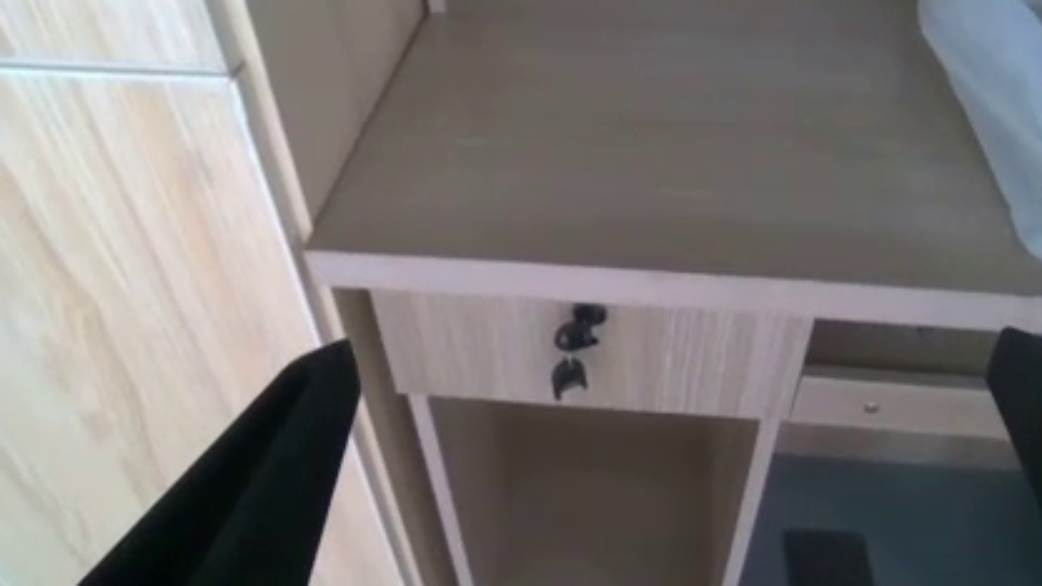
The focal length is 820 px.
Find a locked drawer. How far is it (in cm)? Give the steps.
Position in the image: (479, 346)
Edges: (383, 341), (798, 369)
Size in pixels = sqrt((798 - 383)^2 + (369 - 341)^2) = 416 px
Actual size: about 28.9 cm
Distance = focal length * actual size / size in pixels = 820 * 28.9 / 416 = 57.0 cm
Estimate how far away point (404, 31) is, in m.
0.65
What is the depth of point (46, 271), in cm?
52.8
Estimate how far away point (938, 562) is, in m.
1.15
